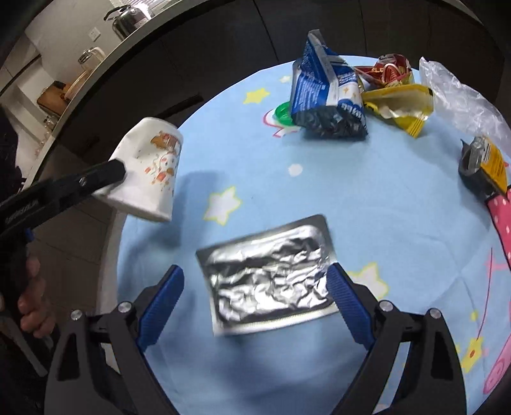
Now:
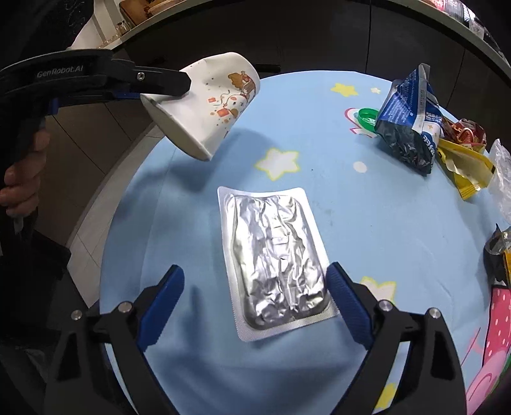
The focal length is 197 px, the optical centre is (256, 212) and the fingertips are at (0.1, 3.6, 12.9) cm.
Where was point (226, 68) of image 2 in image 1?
[146, 136]
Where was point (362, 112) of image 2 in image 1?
[278, 110]
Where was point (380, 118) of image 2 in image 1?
[293, 111]
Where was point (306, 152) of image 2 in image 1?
[242, 181]
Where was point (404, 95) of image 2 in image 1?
[309, 72]
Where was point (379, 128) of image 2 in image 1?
[296, 121]
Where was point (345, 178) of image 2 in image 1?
[285, 187]
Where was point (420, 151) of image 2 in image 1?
[349, 118]
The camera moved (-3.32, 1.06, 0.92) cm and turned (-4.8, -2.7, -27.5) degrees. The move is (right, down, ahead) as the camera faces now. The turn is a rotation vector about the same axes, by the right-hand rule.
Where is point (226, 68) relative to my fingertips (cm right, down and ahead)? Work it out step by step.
Same point in image 1: (146, 136)
Lens distortion: too large to triangulate
Estimated depth ≈ 11.8 cm
Right of the camera ≈ -2.2 cm
Down from the camera ≈ -10.9 cm
Offset = (right, down, depth) - fingertips = (-2.2, -10.9, 11.8) - (0.1, 3.6, 12.9) = (-2.3, -14.5, -1.1) cm
Between the fingers? no
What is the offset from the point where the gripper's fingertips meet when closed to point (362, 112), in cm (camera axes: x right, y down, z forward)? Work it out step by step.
Same point in image 1: (278, 110)
Lens distortion: too large to triangulate
Estimated depth ≈ 18.0 cm
Right of the camera ≈ 12.1 cm
Down from the camera ≈ -11.5 cm
Offset = (right, down, depth) - fingertips = (12.1, -11.5, 18.0) - (0.1, 3.6, 12.9) = (12.0, -15.1, 5.1) cm
Between the fingers? no
